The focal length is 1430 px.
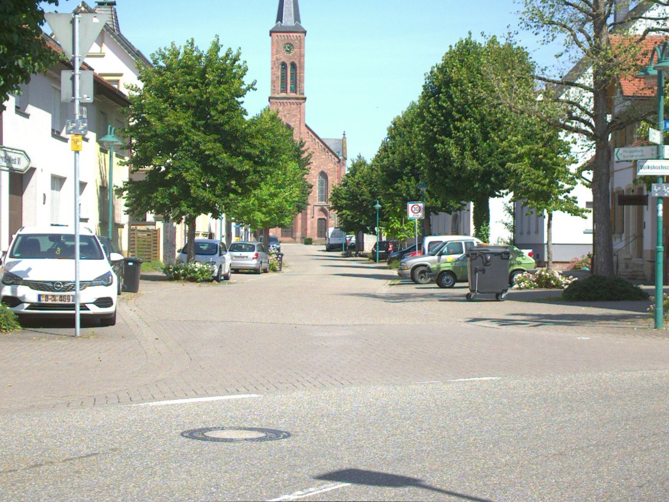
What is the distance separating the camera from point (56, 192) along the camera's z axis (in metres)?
41.9

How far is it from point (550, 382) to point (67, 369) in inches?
193

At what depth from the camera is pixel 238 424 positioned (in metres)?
10.8

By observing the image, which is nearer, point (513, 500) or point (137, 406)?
point (513, 500)

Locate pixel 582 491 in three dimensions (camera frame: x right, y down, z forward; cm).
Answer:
(143, 137, 826)

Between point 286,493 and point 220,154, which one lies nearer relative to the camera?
point 286,493

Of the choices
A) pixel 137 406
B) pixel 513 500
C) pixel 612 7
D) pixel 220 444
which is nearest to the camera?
pixel 513 500

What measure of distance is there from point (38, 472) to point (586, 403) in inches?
219

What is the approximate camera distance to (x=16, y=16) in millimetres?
19436

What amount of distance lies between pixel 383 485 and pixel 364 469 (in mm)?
479

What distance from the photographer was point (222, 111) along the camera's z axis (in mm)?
50028

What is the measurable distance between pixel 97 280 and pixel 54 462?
39.0 ft

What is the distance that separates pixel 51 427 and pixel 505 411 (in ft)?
12.3

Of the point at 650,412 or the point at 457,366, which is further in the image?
the point at 457,366

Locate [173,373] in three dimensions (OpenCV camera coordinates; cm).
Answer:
(-165, 125, 1468)

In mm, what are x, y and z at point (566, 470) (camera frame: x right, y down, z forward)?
(1453, 1366, 8988)

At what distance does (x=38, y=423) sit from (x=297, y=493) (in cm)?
321

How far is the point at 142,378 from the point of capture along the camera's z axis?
14095 millimetres

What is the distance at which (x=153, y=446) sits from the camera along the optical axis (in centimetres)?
964

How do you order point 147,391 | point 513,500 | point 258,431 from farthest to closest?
point 147,391 → point 258,431 → point 513,500

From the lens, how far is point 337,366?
1560 centimetres

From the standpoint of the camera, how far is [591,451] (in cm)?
985

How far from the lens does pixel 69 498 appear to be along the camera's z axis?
25.9ft
